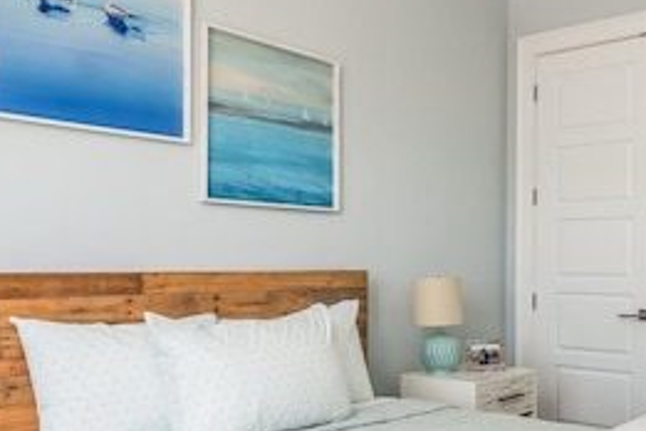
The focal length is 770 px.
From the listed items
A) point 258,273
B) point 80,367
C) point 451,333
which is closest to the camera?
point 80,367

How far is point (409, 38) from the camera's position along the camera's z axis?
3.82 meters

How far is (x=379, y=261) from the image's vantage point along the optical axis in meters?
3.60

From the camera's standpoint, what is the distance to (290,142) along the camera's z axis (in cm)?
327

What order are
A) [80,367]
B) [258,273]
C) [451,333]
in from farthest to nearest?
[451,333] → [258,273] → [80,367]

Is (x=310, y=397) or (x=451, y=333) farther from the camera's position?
(x=451, y=333)

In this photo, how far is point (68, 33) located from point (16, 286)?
0.80 metres

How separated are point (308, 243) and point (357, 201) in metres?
0.34

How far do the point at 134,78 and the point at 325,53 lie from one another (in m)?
0.93

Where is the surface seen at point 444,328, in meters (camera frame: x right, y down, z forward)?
(0.63, 0.58, 3.87)

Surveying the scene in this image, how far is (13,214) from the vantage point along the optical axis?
2.53 m

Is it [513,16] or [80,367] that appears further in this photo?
[513,16]

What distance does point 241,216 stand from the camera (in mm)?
3093

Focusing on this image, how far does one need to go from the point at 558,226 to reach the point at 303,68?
1.70 m

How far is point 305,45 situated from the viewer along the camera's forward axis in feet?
11.0

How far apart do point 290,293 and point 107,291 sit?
2.44 feet

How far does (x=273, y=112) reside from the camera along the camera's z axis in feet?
10.5

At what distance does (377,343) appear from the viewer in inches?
142

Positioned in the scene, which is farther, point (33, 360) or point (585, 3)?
point (585, 3)

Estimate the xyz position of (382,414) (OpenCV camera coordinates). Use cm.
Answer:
(21, 68, 262)

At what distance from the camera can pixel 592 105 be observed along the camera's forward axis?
3.99m

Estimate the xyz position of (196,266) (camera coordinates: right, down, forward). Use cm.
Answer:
(-43, 19, 294)

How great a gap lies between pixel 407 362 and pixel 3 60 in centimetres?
213
